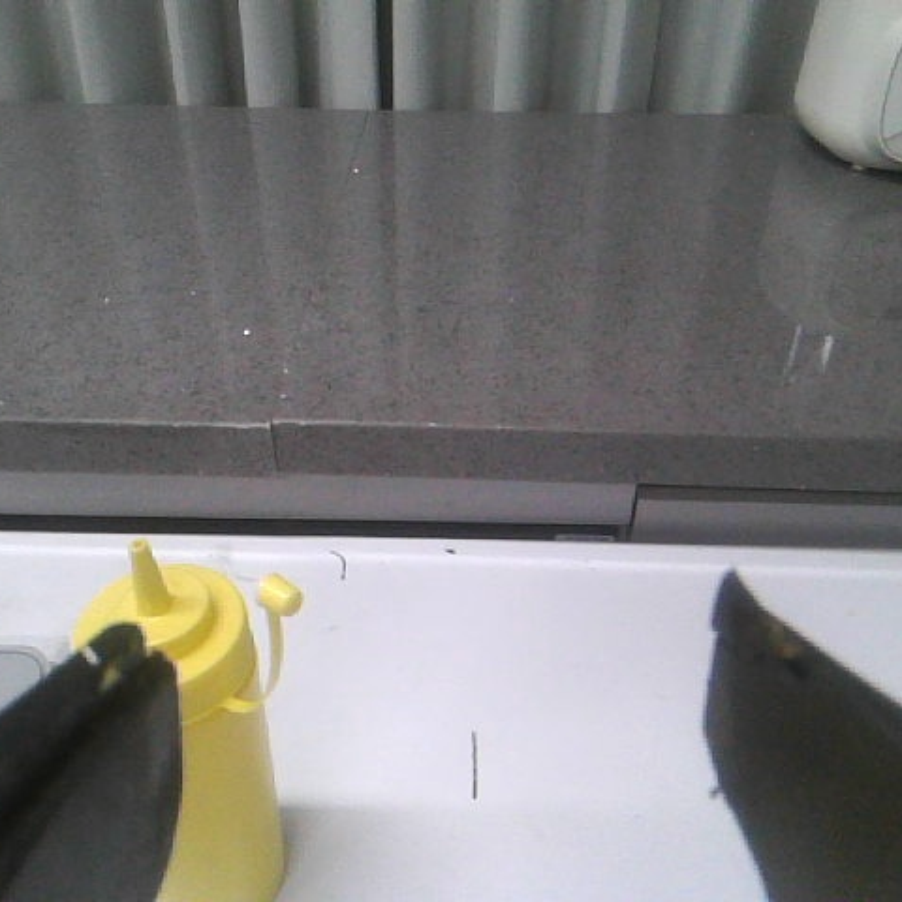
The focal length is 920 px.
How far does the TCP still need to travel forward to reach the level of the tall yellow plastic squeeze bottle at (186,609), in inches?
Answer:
Around 7.0 in forward.
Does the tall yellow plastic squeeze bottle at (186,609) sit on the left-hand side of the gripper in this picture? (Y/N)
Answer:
Y
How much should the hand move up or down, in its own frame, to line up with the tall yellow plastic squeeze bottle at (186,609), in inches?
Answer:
Move 3.9 in down.
